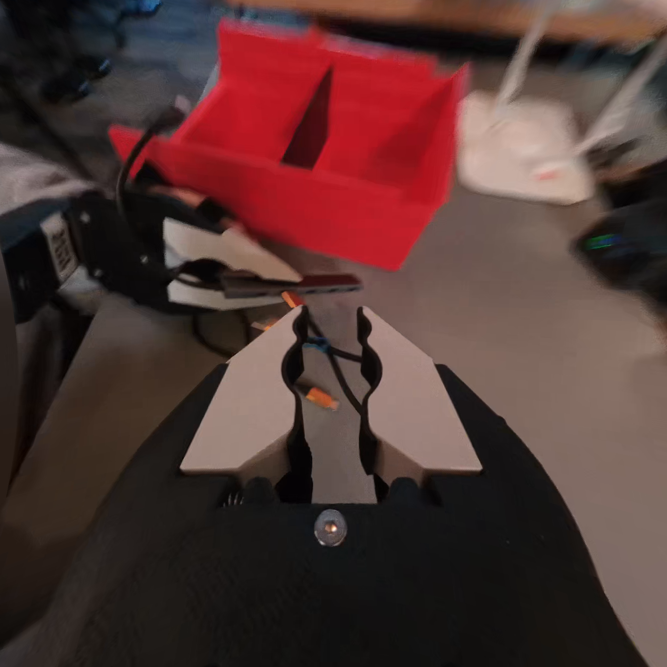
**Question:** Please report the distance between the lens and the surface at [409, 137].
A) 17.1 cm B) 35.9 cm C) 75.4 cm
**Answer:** B

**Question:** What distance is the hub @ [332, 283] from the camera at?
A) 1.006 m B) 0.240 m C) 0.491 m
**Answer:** B

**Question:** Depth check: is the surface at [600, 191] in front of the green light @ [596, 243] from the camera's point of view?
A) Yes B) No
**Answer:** B

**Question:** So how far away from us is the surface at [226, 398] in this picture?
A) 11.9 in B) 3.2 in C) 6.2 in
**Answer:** B

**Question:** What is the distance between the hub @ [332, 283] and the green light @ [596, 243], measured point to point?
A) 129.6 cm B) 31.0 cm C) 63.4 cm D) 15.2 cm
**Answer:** B

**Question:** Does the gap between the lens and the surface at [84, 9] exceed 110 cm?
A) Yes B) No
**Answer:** A

